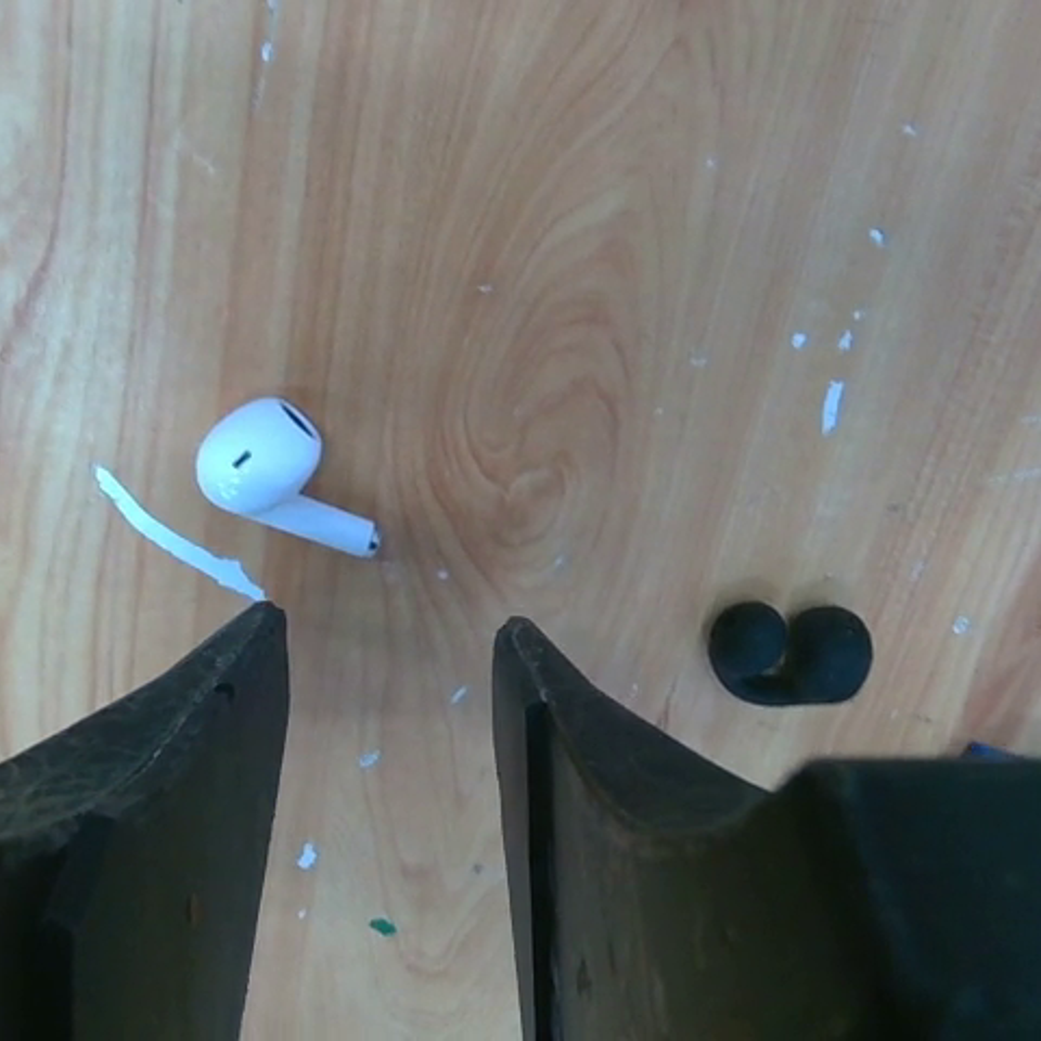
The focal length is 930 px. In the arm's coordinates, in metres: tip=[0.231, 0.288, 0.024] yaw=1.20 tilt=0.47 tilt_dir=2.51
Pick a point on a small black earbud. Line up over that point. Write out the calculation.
Small black earbud: pixel (781, 662)
Going straight down, the gripper lands at: (382, 600)
Offset right in the image ≈ 0.069 m
Offset up in the image ≈ -0.014 m
Image right, in the arm's axes = (cos(yaw), sin(yaw)) = (cos(1.20), sin(1.20)) = (0.362, 0.932)
Image up, in the arm's axes = (-sin(yaw), cos(yaw)) = (-0.932, 0.362)
Move = offset right × image right + offset up × image up = 0.069 × (0.362, 0.932) + (-0.014) × (-0.932, 0.362) = (0.038, 0.059) m
Goal = tip + move = (0.231, 0.288) + (0.038, 0.059) = (0.269, 0.347) m
Length of the move = √(0.038² + 0.059²) = 0.070 m
Lined up already (within 0.02 m)? 0.070 ≥ 0.02, so no
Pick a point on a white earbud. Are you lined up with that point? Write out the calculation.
White earbud: pixel (259, 454)
Going straight down, the gripper lands at: (382, 600)
Offset right in the image ≈ -0.018 m
Offset up in the image ≈ 0.030 m
Image right, in the arm's axes = (cos(yaw), sin(yaw)) = (cos(1.20), sin(1.20)) = (0.362, 0.932)
Image up, in the arm's axes = (-sin(yaw), cos(yaw)) = (-0.932, 0.362)
Move = offset right × image right + offset up × image up = -0.018 × (0.362, 0.932) + 0.030 × (-0.932, 0.362) = (-0.034, -0.006) m
Goal = tip + move = (0.231, 0.288) + (-0.034, -0.006) = (0.197, 0.282) m
Length of the move = √((-0.034)² + (-0.006)²) = 0.035 m
Lined up (within 0.02 m)? 0.035 ≥ 0.02, so no
